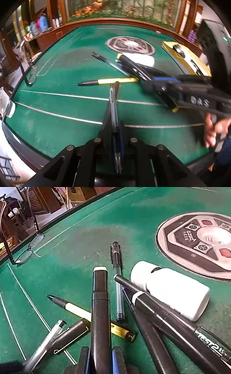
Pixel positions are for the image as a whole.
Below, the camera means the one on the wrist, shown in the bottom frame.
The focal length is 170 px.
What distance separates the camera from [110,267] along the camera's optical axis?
0.239 m

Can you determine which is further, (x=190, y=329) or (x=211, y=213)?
(x=211, y=213)

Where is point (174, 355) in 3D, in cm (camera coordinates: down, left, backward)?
(6.2, -5.2, -13.1)

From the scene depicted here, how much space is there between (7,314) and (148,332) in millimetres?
218

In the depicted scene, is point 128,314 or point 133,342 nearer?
point 133,342

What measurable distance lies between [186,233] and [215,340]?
7.33 inches

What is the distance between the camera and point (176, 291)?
14.4 centimetres

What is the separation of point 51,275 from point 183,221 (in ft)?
0.824

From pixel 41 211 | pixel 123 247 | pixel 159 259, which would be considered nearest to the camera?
pixel 159 259

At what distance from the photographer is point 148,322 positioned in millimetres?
144

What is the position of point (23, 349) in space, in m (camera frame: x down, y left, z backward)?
(0.081, 0.110, -0.173)

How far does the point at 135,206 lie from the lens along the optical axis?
0.391 meters

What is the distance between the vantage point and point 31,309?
0.220 metres

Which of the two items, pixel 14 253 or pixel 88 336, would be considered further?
pixel 14 253

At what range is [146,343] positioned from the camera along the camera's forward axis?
136mm

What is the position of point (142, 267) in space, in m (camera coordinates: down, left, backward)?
(-0.014, -0.028, -0.175)

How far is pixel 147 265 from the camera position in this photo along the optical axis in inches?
6.90

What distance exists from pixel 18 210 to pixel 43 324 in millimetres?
3424

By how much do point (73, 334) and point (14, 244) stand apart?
162.1cm

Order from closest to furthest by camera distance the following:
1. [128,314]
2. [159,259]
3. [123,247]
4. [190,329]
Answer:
[190,329] → [128,314] → [159,259] → [123,247]

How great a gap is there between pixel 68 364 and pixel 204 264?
0.197 meters

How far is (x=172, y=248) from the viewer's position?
236mm

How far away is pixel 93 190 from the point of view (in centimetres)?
192.5
